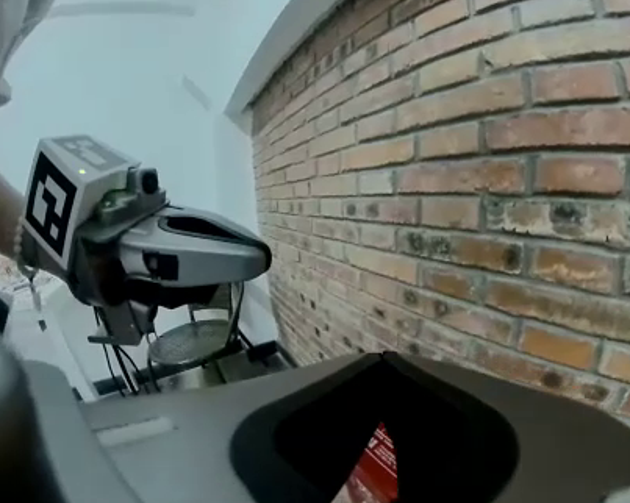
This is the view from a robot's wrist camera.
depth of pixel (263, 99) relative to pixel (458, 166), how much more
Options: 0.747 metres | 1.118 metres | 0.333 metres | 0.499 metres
0.747 metres
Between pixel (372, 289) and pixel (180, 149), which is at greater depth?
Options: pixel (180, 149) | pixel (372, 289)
pixel (180, 149)
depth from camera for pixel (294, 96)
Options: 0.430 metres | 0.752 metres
0.752 metres
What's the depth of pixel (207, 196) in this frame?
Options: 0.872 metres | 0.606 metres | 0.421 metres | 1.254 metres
1.254 metres
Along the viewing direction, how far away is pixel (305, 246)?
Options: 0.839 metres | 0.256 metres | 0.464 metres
0.839 metres
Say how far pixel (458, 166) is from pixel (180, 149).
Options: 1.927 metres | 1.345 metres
1.345 metres
